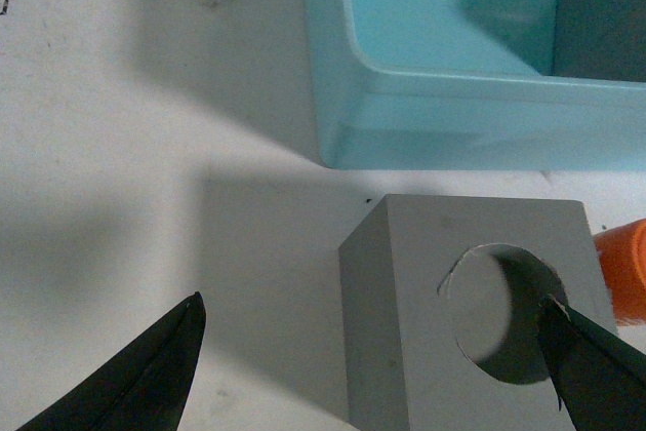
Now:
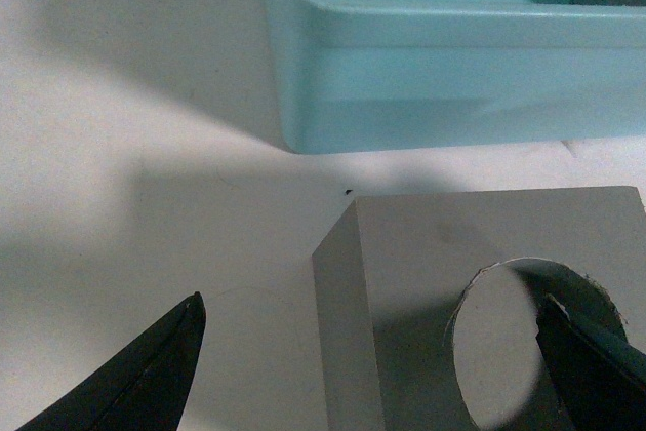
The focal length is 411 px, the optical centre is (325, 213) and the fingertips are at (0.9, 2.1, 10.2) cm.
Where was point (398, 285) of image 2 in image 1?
[413, 254]
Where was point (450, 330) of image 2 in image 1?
[446, 289]
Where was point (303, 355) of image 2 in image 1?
[328, 323]
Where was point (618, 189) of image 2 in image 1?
[570, 202]
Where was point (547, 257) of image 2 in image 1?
[516, 244]
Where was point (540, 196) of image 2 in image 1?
[514, 203]
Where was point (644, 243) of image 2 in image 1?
[583, 239]
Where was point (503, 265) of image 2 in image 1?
[485, 246]
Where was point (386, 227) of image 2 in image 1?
[406, 215]
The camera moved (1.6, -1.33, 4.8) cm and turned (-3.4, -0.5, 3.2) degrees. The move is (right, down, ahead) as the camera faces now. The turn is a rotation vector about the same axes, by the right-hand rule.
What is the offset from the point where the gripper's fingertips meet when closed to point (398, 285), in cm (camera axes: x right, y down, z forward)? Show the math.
In image 1: (413, 254)
Lens distortion: small
Without the rotation = (413, 254) rotated by (3.4, 0.5, -3.2) degrees = (418, 224)
Parallax in y = 224 - 285 = -61 px
Pixels from centre = 224 - 213 = 11 px
Depth = (focal length × move down - pixels from centre × move ahead) / parallax = (411 × (-1.33) - 11 × 4.8) / (-61) = (-546.63 - 52.8) / (-61) = -599.43 / (-61) = 9.8 cm
Right of the camera = (x - centre x) × depth / focal length = (398 - 325) × 9.8 / 411 = 1.7 cm
Down from the camera = (y - centre y) × depth / focal length = (285 - 213) × 9.8 / 411 = 1.7 cm
Offset = (right, down, depth) - fingertips = (1.7, 1.7, 9.8) - (0.9, 2.1, 10.2) = (0.8, -0.4, -0.4) cm
If I closed now, would that point be between the fingertips? yes
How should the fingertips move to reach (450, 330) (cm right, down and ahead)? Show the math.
In image 1: (446, 289)
Lens distortion: small
Without the rotation = (446, 289) rotated by (3.4, 0.5, -3.2) degrees = (452, 257)
Parallax in y = 257 - 330 = -73 px
Pixels from centre = 257 - 213 = 44 px
Depth = (focal length × move down - pixels from centre × move ahead) / parallax = (411 × (-1.33) - 44 × 4.8) / (-73) = (-546.63 - 211.2) / (-73) = -757.83 / (-73) = 10.4 cm
Right of the camera = (x - centre x) × depth / focal length = (450 - 325) × 10.4 / 411 = 3.2 cm
Down from the camera = (y - centre y) × depth / focal length = (330 - 213) × 10.4 / 411 = 3.0 cm
Offset = (right, down, depth) - fingertips = (3.2, 3.0, 10.4) - (0.9, 2.1, 10.2) = (2.3, 0.9, 0.2) cm
If I closed now, would that point be between the fingertips? maybe
